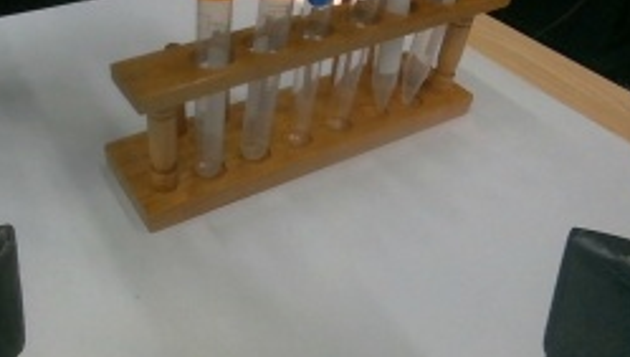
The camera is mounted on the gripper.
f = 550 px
[request] I'm wondering how far the surface at (127, 26) is from the surface at (395, 46).
[reply] 24.0 centimetres
[request] What's the distance from my viewpoint to the surface at (436, 216)?
[reply] 32.6 centimetres
[request] Is the distance from the camera to the surface at (436, 130) smaller than the distance from the camera to the surface at (269, 54)? Answer yes or no.
[reply] no
[request] How far do you reckon the surface at (428, 132) is from the surface at (489, 208)?
[reply] 7.3 centimetres
[request] If I'm looking through this camera, how far away is the surface at (395, 46)?
[reply] 33.5 centimetres
[request] Please report the distance between the lens and the surface at (428, 132).
[reply] 38.6 centimetres
